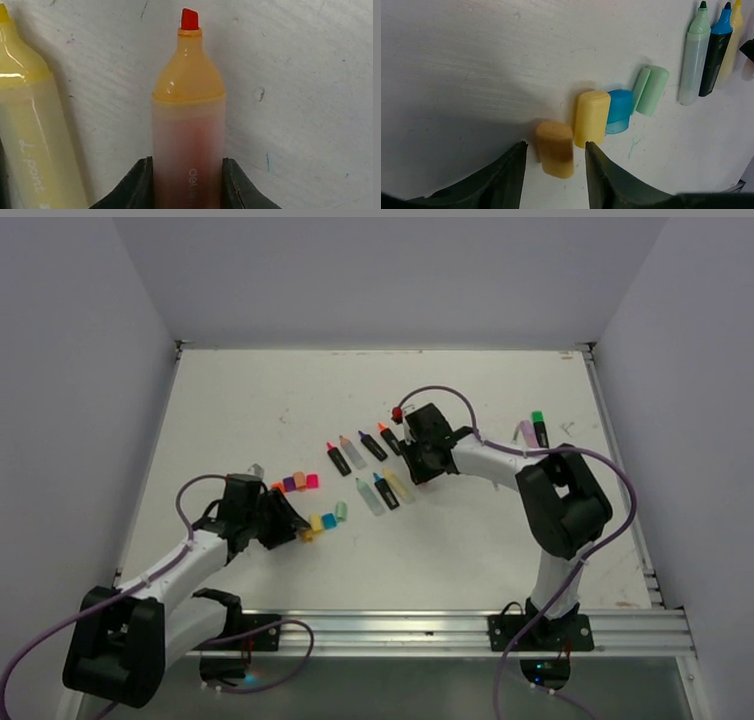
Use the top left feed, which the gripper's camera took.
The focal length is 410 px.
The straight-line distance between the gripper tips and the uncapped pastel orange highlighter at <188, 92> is 0.035 m.
